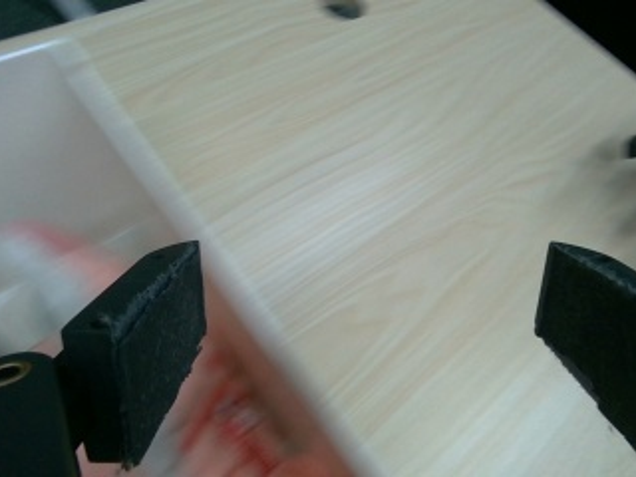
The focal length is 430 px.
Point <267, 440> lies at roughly 25.0cm from the camera.
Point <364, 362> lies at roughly 28.4cm from the camera.
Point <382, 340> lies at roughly 29.3cm from the camera.
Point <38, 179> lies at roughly 23.4cm from the camera.
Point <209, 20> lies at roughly 41.1cm from the camera.
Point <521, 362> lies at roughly 30.2cm from the camera.
